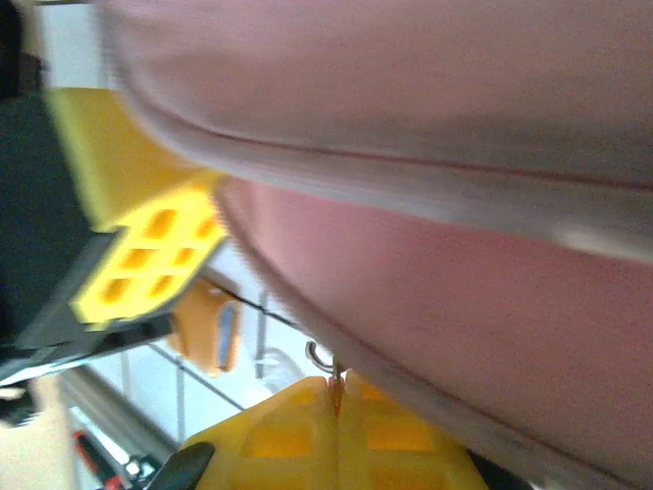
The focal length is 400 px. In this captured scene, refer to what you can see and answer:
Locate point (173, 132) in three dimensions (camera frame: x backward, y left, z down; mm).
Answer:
(-89, 34, -26)

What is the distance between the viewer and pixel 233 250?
0.286m

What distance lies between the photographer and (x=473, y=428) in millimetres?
63

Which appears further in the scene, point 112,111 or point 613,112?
point 112,111

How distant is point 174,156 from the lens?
0.092 m

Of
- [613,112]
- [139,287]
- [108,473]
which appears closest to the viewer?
[613,112]

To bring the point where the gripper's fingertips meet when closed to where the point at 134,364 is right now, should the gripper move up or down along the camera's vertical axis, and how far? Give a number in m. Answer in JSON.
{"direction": "down", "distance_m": 0.090}

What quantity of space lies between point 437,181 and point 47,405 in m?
0.705

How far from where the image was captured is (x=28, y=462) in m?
0.577

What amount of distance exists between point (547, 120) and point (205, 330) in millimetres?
284

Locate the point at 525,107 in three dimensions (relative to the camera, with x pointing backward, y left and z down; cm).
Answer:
(-6.1, -3.0, -2.2)

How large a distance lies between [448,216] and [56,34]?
0.450 meters

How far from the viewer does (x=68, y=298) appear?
0.089 metres

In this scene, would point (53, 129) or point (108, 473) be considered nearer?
point (53, 129)

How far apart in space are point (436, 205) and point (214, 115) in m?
0.052

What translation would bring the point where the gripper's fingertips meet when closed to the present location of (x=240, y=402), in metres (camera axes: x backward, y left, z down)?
(-0.237, 0.073, 0.092)

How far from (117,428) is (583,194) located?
0.577 meters

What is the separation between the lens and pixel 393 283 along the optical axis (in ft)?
0.234

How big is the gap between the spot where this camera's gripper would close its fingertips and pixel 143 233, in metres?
0.059

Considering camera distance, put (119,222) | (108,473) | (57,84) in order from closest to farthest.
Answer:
(119,222), (57,84), (108,473)

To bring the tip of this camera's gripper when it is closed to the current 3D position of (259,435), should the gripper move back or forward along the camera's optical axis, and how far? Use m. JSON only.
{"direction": "back", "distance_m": 0.023}

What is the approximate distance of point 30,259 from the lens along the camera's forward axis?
86mm

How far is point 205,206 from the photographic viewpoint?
0.345 feet

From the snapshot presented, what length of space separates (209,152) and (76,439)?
24.96 inches

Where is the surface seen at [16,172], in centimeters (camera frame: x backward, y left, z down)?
(-8.8, 6.8, -1.7)

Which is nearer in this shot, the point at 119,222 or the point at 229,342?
the point at 119,222

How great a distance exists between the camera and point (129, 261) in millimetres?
99
